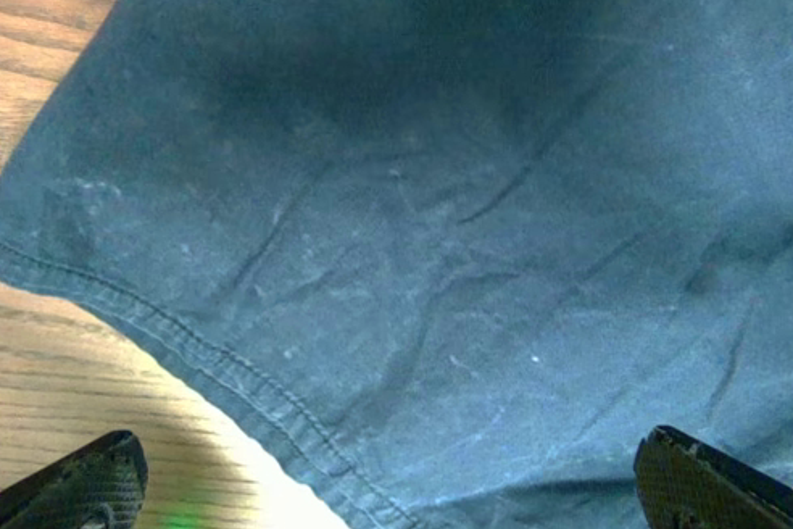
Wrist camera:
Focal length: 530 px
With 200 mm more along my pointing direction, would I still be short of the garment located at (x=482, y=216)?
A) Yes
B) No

B)

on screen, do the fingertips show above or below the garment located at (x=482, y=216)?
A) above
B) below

B)

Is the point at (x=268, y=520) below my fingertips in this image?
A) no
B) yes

B)

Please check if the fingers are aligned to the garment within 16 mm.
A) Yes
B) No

B)

